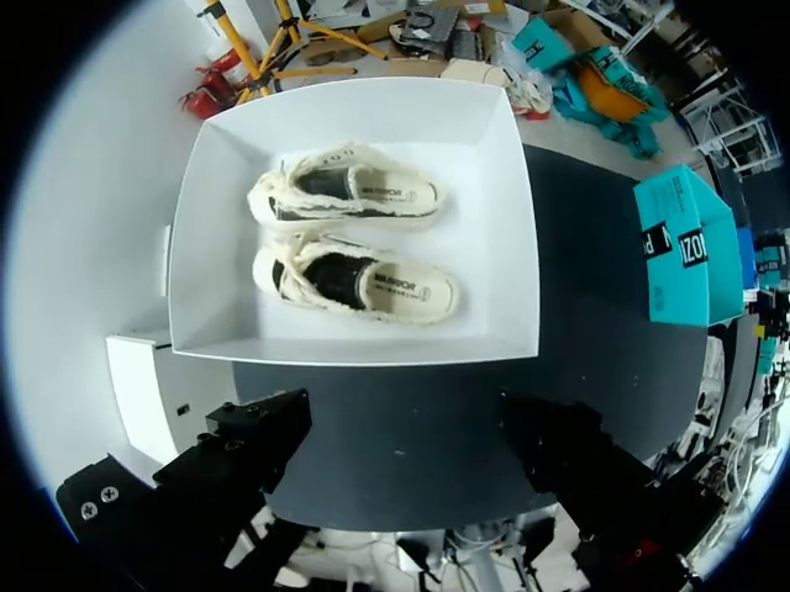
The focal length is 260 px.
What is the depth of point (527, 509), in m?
0.35
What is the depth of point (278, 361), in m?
0.21
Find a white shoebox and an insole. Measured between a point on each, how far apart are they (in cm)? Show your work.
White shoebox: at (451, 128), depth ~ 29.8 cm
Insole: at (407, 290), depth ~ 31.7 cm
Gap in the image plane ~ 23.3 cm
Depth gap = 31.7 - 29.8 = 1.9 cm
Straight-line distance = sqrt(gap in the image plane**2 + depth gap**2) = sqrt(23.3**2 + 1.9**2) = 23.4 cm
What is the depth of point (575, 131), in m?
1.08
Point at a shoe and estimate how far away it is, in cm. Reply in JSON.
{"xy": [330, 274], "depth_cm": 27.5}
